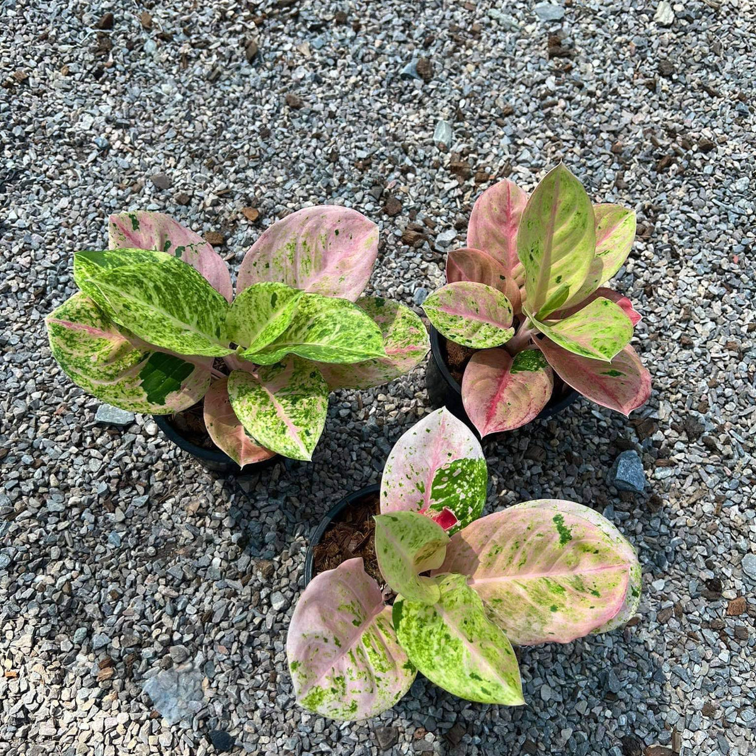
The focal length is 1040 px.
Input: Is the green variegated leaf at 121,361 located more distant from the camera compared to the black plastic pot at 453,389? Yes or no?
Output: no
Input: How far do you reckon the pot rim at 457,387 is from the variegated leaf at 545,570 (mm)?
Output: 261 mm
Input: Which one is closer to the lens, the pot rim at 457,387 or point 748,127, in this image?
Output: That's the pot rim at 457,387.
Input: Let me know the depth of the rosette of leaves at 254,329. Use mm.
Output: 839 mm.
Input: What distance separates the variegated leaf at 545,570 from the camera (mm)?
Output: It's about 776 mm away.
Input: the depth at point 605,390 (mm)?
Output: Around 909 mm.
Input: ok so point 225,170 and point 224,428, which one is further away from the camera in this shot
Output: The more distant is point 225,170.
